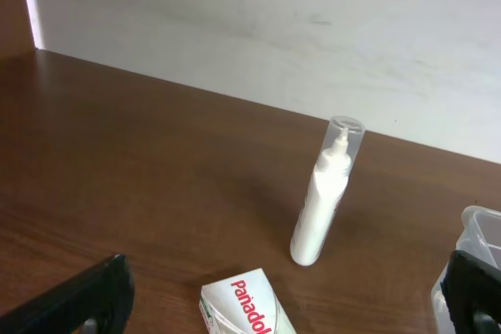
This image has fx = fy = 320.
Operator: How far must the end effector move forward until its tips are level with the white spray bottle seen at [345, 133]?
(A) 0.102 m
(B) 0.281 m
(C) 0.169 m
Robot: (C) 0.169 m
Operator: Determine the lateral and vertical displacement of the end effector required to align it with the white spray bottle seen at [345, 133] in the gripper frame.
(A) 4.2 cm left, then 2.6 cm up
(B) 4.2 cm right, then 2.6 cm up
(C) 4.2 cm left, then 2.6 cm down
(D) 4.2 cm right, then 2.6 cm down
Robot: (D) 4.2 cm right, then 2.6 cm down
